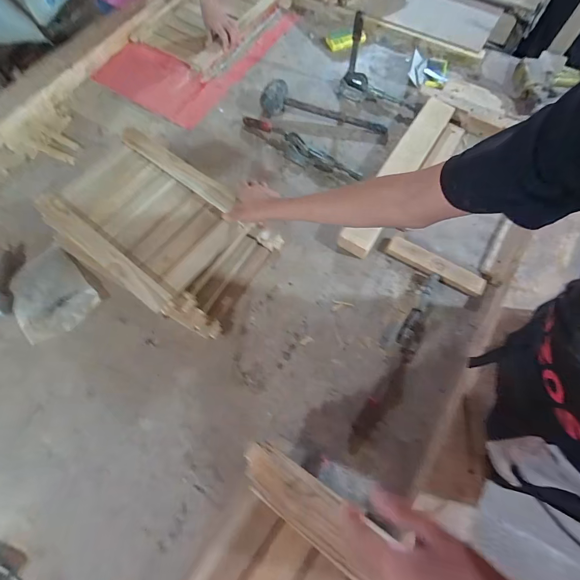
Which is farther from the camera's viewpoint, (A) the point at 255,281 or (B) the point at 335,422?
(A) the point at 255,281

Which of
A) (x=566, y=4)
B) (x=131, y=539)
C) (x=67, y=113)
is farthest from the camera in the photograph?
(x=566, y=4)

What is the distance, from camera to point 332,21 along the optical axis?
3.790 feet

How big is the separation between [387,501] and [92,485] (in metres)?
0.594

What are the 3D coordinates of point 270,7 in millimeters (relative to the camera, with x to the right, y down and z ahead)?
(-72, -1043, 1180)

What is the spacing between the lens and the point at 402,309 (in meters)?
0.744

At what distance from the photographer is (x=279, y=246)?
2.607 ft

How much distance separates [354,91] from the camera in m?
1.005

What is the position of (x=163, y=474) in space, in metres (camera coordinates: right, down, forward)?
(-0.248, 0.362, 0.627)

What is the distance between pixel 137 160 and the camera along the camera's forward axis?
798 millimetres

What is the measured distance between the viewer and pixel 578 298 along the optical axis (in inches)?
10.08

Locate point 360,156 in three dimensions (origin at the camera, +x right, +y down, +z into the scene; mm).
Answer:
(206, -388, 926)

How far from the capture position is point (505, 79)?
1022 mm

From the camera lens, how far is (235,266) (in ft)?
2.513

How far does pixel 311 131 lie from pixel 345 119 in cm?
10.4

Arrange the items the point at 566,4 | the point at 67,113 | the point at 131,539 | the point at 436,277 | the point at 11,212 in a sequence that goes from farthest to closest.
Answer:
the point at 566,4, the point at 67,113, the point at 11,212, the point at 436,277, the point at 131,539

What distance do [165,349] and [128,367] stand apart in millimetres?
90

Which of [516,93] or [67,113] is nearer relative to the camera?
[516,93]

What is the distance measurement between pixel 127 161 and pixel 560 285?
107.4 centimetres

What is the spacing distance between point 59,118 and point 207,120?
480 millimetres

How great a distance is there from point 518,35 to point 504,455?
1462mm

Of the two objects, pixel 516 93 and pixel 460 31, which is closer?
pixel 516 93

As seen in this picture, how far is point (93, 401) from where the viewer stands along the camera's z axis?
68.1 centimetres
